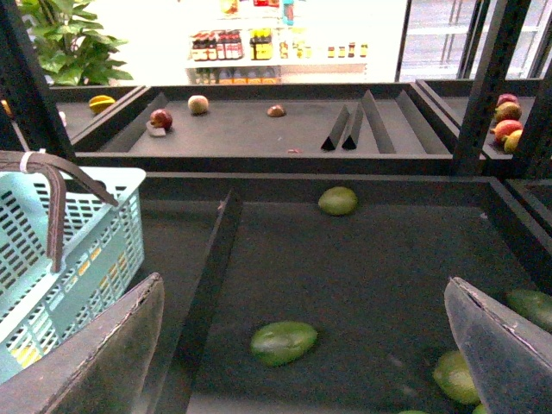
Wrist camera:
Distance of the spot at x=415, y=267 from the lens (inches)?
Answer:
26.6 in
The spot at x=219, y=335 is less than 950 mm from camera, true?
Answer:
yes
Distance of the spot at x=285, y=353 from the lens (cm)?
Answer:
49.4 cm
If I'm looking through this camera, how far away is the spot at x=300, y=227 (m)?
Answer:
0.793 m
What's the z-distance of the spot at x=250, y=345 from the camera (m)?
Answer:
0.512 m
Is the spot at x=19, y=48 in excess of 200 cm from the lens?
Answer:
no
